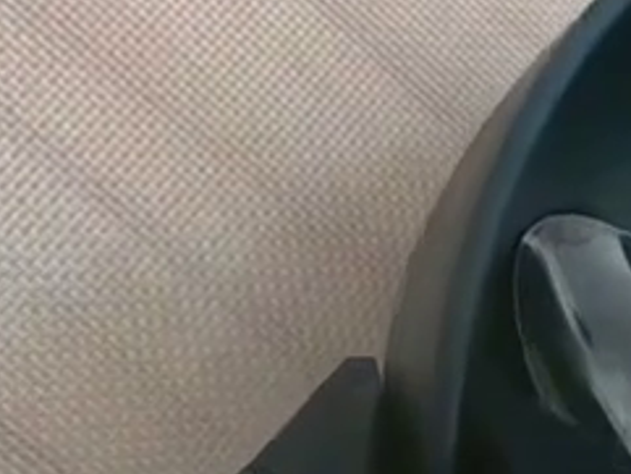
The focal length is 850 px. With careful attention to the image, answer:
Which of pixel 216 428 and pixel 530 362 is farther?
pixel 216 428

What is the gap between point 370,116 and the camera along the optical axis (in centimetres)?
16.4

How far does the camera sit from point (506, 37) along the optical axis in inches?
6.83

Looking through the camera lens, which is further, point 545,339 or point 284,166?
point 284,166

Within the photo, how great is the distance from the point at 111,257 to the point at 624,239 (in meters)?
0.09

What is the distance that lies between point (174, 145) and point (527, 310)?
0.229ft

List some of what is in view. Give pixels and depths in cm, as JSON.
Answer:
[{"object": "woven mat", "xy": [27, 218], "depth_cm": 14.6}]

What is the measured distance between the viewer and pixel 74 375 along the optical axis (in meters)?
0.14

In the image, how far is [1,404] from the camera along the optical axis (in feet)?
0.46

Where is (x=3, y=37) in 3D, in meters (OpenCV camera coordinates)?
(-0.054, -0.035, 0.149)

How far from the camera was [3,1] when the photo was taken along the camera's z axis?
150 millimetres

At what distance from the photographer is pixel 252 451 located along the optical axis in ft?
0.49

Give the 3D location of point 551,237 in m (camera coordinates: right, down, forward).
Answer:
(0.035, 0.000, 0.124)

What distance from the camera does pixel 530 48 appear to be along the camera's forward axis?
174mm

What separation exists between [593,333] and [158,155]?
8.0cm

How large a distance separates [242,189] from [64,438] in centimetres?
5.3

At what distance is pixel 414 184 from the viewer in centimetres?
16.5
